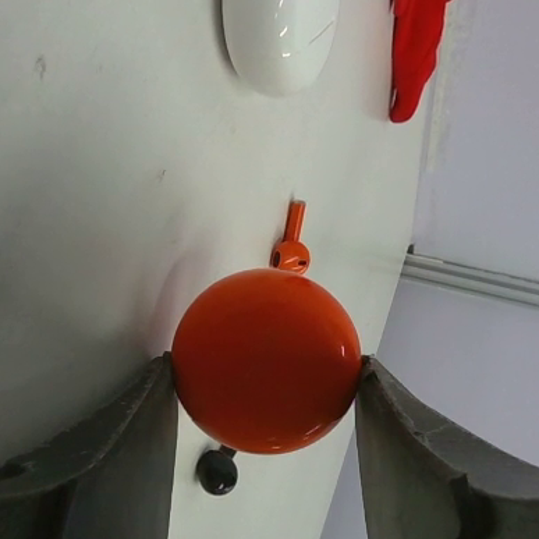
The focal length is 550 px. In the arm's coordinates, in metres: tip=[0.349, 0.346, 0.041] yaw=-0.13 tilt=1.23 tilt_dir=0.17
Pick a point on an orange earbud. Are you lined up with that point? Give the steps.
Orange earbud: at (290, 255)
Where the gripper would land if it went straight down: (179, 344)
Gap right in the image ≈ 0.075 m
Gap up in the image ≈ -0.008 m (as if seen from straight overhead; perspective puts the point's pixel above the landing spot)
Image right, in the arm's axes = (cos(yaw), sin(yaw)) = (cos(-0.13), sin(-0.13)) = (0.992, -0.130)
Image up, in the arm's axes = (-sin(yaw), cos(yaw)) = (0.130, 0.992)
Move = gap right * image right + gap up * image up = 0.075 * (0.992, -0.130) + (-0.008) * (0.130, 0.992) = (0.073, -0.018) m
Target = tip + move = (0.349, 0.346) + (0.073, -0.018) = (0.422, 0.328) m
Length of the move = sqrt(0.073^2 + (-0.018)^2) = 0.075 m
Lined up (within 0.02 m)? 0.075 >= 0.02, so no
